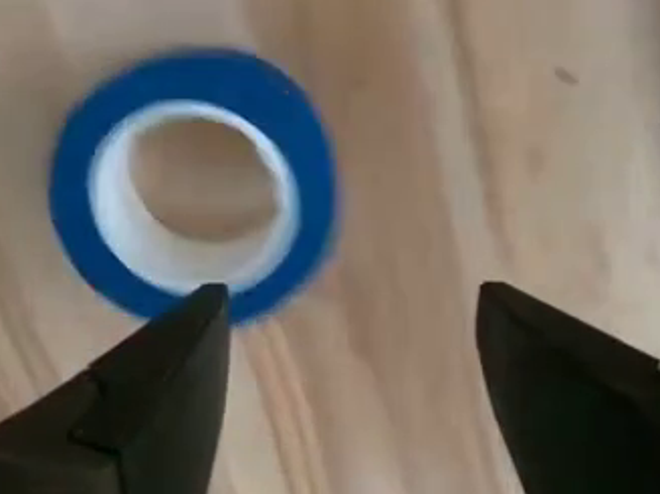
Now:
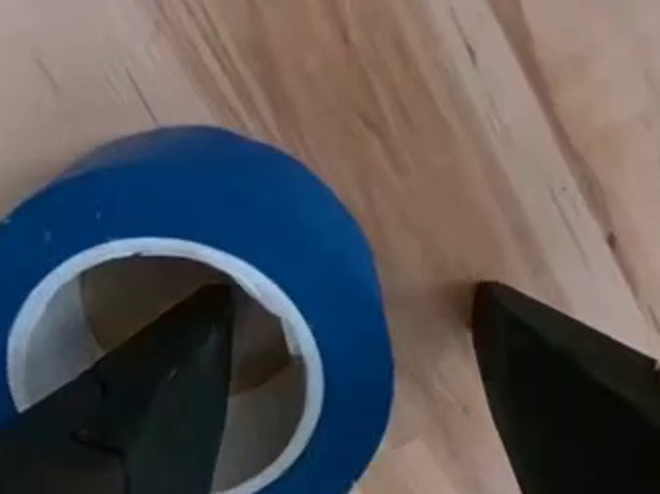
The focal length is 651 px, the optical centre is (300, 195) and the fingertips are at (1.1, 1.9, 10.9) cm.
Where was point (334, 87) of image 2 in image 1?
[340, 52]
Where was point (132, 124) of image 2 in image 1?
[203, 41]
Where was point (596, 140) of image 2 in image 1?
[493, 121]
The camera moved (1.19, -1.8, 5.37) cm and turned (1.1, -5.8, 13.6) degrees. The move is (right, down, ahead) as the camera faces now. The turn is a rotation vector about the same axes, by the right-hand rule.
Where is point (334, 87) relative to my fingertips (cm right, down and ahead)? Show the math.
In image 1: (340, 52)
Lens distortion: small
Corrected for the turn = (340, 52) rotated by (-1.1, 5.8, -13.6) degrees = (372, 51)
Disparity in x = 372 - 334 = 38 px
Pixels from centre = 372 - 300 = 72 px
Depth = (focal length * move right - pixels from centre * move ahead) / disparity = (651 * 1.19 - 72 * 5.37) / 38 = (774.69 - 386.64) / 38 = 388.05 / 38 = 10.2 cm
Right of the camera = (x - centre x) * depth / focal length = (334 - 300) * 10.2 / 651 = 0.5 cm
Down from the camera = (y - centre y) * depth / focal length = (87 - 195) * 10.2 / 651 = -1.7 cm
From the fingertips = (right, down, depth) - fingertips = (0.5, -1.7, 10.2) - (1.1, 1.9, 10.9) = (-0.6, -3.6, -0.7) cm
Between the fingers? no
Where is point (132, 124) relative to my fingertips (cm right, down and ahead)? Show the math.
In image 1: (203, 41)
Lens distortion: small
Corrected for the turn = (203, 41) rotated by (-1.1, 5.8, -13.6) degrees = (238, 75)
Disparity in x = 238 - 132 = 106 px
Pixels from centre = 238 - 300 = -62 px
Depth = (focal length * move right - pixels from centre * move ahead) / disparity = (651 * 1.19 - (-62) * 5.37) / 106 = (774.69 - (-332.94)) / 106 = 1107.63 / 106 = 10.4 cm
Right of the camera = (x - centre x) * depth / focal length = (132 - 300) * 10.4 / 651 = -2.7 cm
Down from the camera = (y - centre y) * depth / focal length = (124 - 195) * 10.4 / 651 = -1.1 cm
From the fingertips = (right, down, depth) - fingertips = (-2.7, -1.1, 10.4) - (1.1, 1.9, 10.9) = (-3.8, -3.0, -0.5) cm
Between the fingers? no
